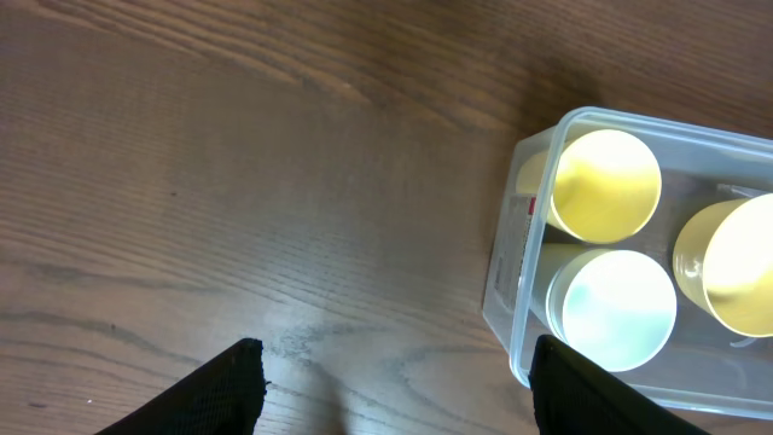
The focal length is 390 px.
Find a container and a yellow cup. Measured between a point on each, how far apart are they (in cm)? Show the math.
Container: pixel (707, 375), depth ≈ 37.7 cm
Yellow cup: pixel (722, 249), depth ≈ 32.8 cm
Offset in the image plane ≈ 12.9 cm
Depth offset = 37.7 − 32.8 = 4.9 cm
Total distance = √(offset in the image plane² + depth offset²) = √(12.9² + 4.9²) = 13.8 cm
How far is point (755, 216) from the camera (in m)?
0.311
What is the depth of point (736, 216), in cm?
31.1
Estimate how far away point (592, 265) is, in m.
0.242
